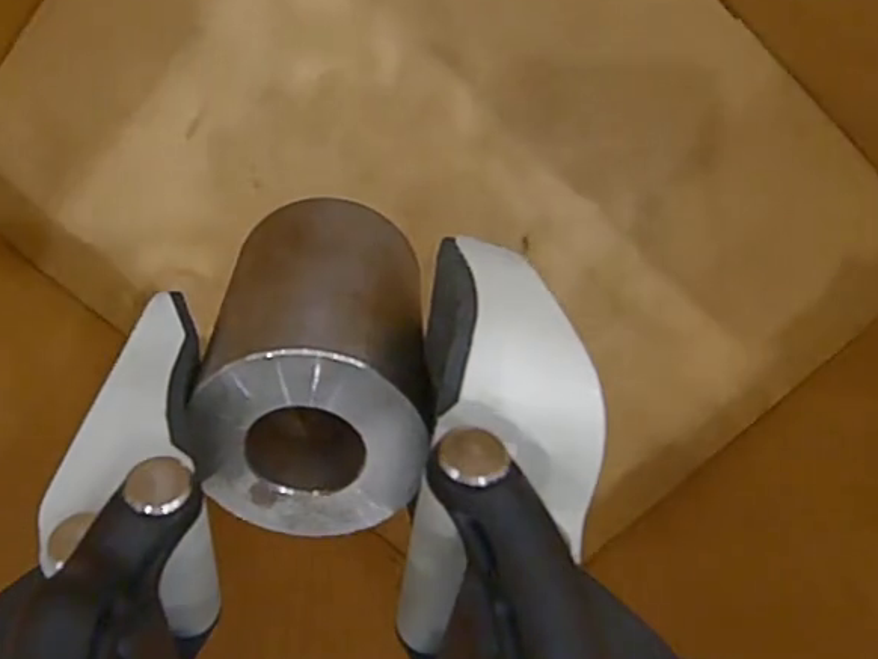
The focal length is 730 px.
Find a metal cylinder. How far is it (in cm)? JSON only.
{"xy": [314, 391], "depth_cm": 10.1}
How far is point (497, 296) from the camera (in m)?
0.103
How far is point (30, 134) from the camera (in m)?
0.255
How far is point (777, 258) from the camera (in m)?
0.261
